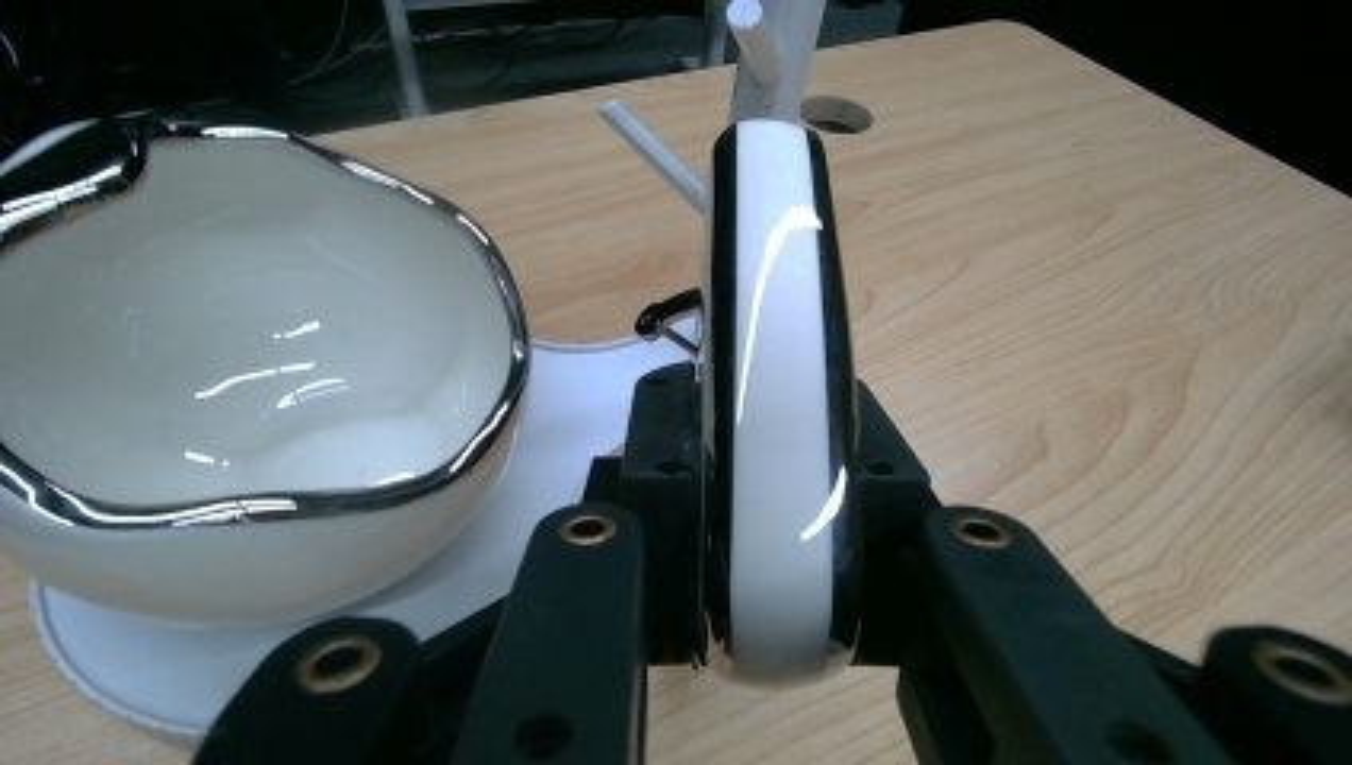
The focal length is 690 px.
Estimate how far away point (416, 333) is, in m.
0.236
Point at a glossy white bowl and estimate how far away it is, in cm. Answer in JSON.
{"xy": [266, 342], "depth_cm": 22.1}
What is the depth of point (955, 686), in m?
0.067
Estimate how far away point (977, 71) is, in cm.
50.8
